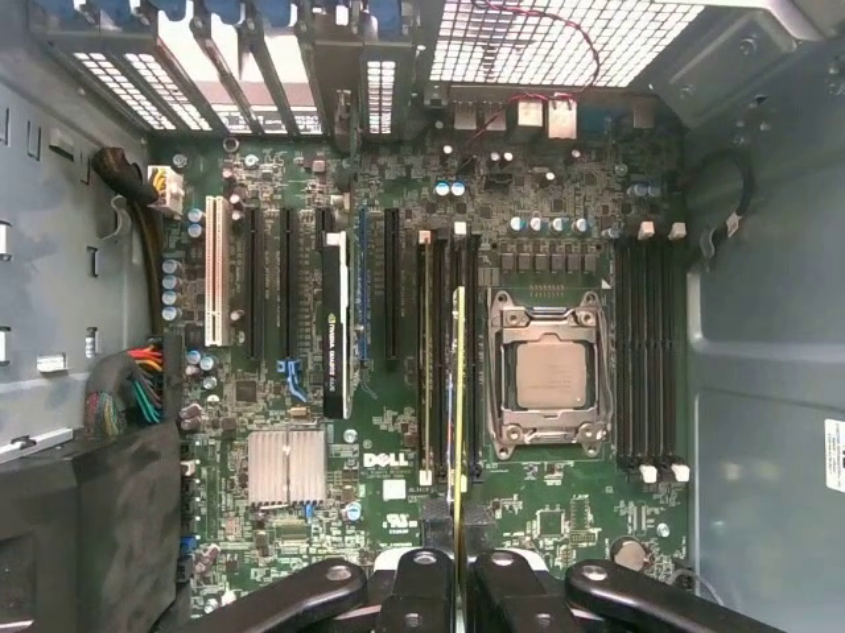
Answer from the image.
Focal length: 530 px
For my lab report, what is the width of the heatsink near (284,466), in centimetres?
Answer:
4.3
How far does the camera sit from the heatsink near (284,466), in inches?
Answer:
11.9
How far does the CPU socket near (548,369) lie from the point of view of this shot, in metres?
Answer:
0.317
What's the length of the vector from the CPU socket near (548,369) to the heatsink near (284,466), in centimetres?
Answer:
16.6
